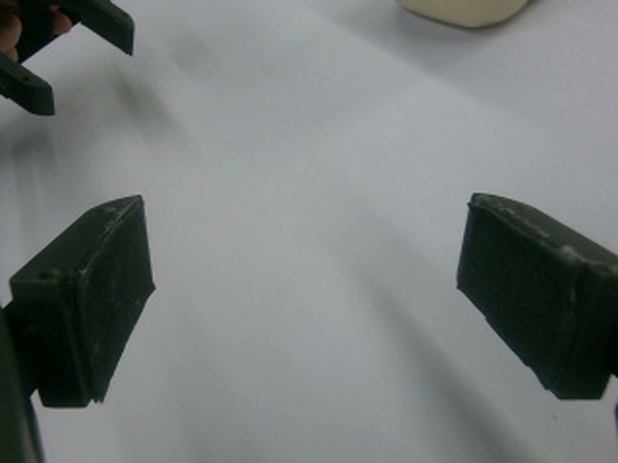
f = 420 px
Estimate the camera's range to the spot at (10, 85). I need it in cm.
About 20.5cm.
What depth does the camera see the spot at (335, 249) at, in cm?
Roughly 18.6cm.
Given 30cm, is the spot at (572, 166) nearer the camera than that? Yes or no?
yes
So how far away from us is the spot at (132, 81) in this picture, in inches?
Looks like 13.2in.
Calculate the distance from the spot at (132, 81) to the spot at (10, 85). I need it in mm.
I'd say 138mm.
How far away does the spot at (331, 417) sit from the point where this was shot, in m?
About 0.148m from the camera.
